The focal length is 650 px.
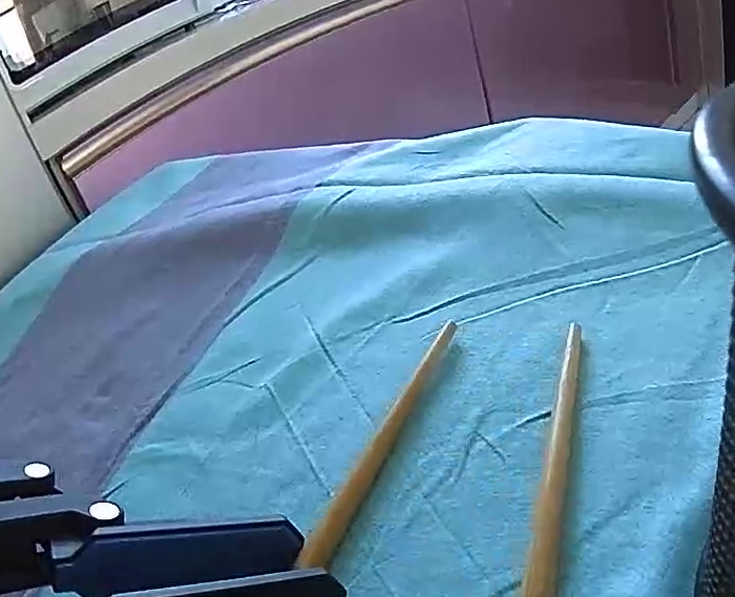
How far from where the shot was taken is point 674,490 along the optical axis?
123 millimetres

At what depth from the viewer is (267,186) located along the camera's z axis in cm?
36.3

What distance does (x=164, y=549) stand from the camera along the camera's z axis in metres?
0.12

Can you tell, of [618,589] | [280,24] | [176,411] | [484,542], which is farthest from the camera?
[280,24]

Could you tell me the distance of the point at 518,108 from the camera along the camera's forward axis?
1250mm

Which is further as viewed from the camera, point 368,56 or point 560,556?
point 368,56

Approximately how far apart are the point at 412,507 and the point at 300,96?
77.7 centimetres

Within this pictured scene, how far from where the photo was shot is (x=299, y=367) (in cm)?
20.4

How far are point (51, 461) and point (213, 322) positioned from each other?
8.2 centimetres

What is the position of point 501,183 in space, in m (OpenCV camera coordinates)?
(0.051, -0.048, 0.255)

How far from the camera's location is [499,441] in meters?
0.15

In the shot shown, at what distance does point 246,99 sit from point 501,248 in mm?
637

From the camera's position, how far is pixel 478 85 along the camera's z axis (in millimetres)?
1135

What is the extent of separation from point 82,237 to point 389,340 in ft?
1.03

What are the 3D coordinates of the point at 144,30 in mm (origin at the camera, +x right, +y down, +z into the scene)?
(-335, -402, 845)

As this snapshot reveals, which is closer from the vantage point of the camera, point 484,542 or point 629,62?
point 484,542

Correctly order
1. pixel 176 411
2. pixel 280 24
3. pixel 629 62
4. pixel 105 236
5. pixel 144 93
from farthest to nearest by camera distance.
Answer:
pixel 629 62 > pixel 280 24 > pixel 144 93 > pixel 105 236 > pixel 176 411

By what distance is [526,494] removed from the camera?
136 mm

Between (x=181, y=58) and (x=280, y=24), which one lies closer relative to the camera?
(x=181, y=58)

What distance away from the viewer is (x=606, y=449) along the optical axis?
0.455 ft

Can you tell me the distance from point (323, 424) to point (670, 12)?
86.73 inches

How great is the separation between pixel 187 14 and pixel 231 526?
3.066 ft

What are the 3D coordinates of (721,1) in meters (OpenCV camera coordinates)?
(1.120, -1.148, 1.877)
